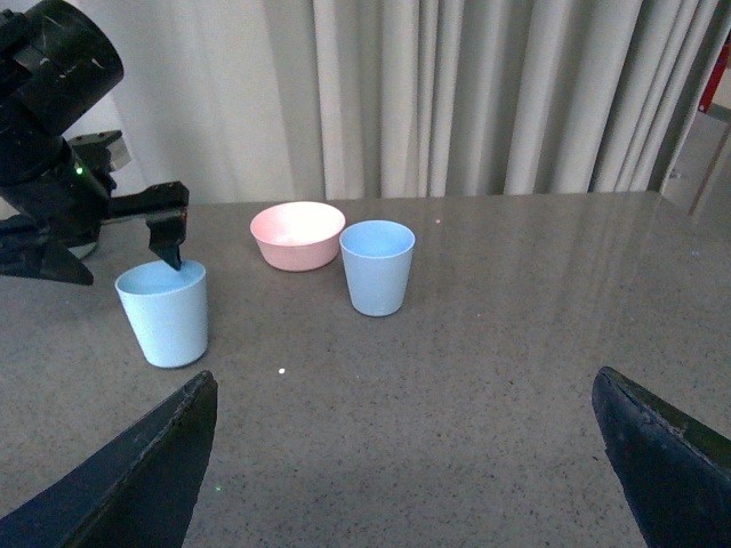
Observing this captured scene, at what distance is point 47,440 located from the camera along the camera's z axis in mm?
360

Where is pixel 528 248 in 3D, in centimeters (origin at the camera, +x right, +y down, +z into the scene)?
(21.8, -4.2, 61.1)

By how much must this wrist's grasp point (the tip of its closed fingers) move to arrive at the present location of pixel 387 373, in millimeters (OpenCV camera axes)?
(12, 64, 318)

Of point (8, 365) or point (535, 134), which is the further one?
point (535, 134)

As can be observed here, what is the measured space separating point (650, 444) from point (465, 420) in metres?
0.305

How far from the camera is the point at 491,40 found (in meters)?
0.624

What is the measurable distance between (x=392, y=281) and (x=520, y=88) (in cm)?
41.7

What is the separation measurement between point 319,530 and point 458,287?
317 millimetres

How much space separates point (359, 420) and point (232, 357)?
14.4 centimetres

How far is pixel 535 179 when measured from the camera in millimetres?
755

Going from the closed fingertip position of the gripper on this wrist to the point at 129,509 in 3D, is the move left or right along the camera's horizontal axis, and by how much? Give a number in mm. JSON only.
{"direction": "left", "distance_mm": 44}

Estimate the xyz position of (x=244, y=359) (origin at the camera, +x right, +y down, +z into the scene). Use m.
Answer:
(-0.116, 0.076, 0.436)

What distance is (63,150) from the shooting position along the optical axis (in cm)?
32.1

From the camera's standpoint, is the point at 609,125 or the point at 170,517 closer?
the point at 170,517

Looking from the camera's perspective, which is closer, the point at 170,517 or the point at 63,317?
the point at 170,517

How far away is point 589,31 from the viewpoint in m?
0.624

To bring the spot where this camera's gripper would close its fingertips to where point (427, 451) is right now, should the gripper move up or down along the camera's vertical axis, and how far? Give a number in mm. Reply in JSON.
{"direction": "down", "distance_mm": 110}

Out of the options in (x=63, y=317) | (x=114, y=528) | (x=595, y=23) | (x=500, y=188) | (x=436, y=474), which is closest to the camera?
(x=114, y=528)

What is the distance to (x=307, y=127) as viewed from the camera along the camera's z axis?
69.1 cm

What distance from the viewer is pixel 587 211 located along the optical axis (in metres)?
0.704

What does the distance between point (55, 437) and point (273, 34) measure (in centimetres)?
53.6

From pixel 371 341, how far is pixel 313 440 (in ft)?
0.413

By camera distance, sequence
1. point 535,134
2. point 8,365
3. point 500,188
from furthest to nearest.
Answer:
1. point 500,188
2. point 535,134
3. point 8,365

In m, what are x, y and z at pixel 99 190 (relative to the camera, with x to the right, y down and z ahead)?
(-0.210, -0.071, 0.356)

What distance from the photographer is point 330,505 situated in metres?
0.314

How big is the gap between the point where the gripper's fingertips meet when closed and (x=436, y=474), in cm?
26.6

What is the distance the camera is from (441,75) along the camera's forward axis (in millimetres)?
633
